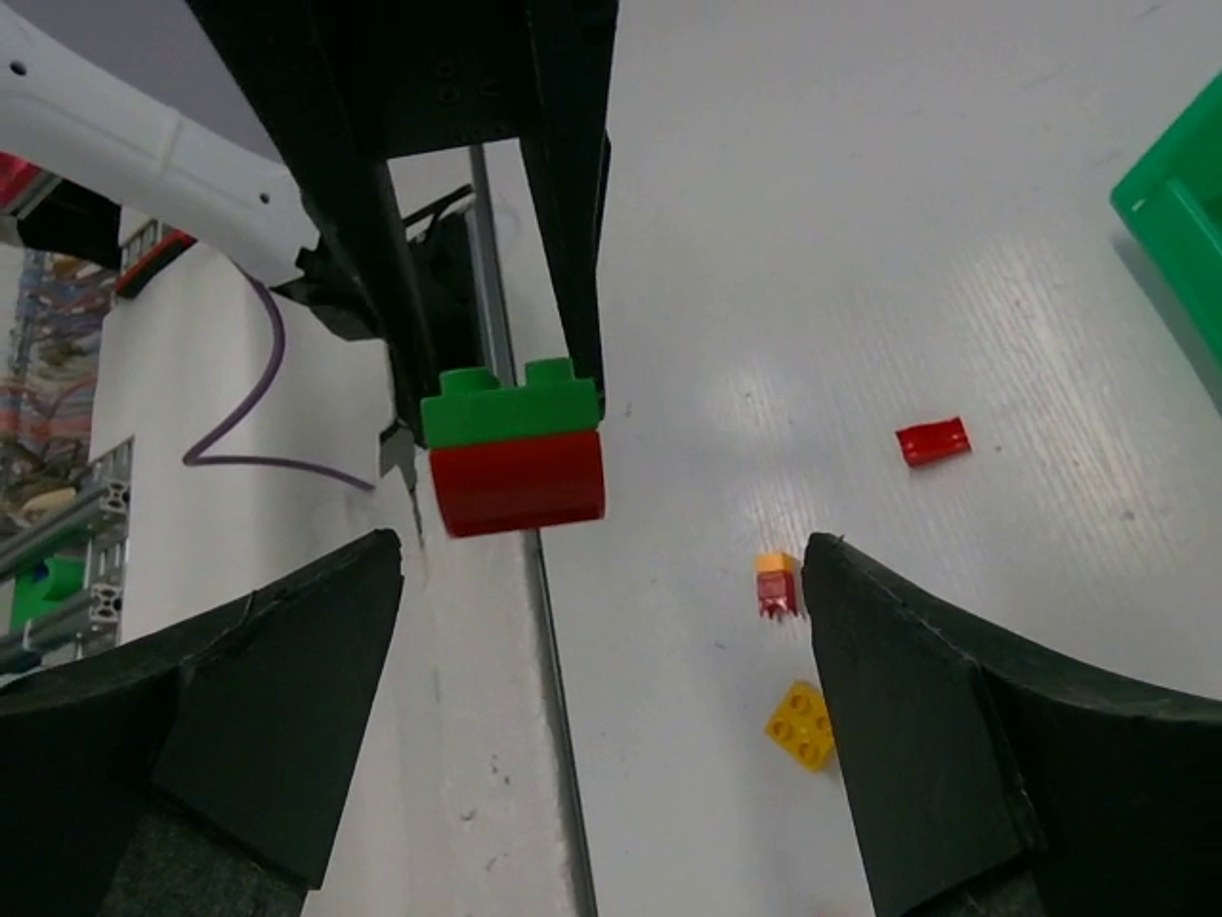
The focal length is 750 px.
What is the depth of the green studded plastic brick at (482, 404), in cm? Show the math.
True size: about 3.1 cm
Endpoints: (422, 412), (594, 392)
Size in the image = sqrt((594 - 422)^2 + (412 - 392)^2) = 173 px
Distance = focal length * true size / size in the image = 750 * 3.1 / 173 = 13.4 cm
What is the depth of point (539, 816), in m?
0.45
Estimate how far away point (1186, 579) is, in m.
0.32
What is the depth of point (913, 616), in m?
0.10
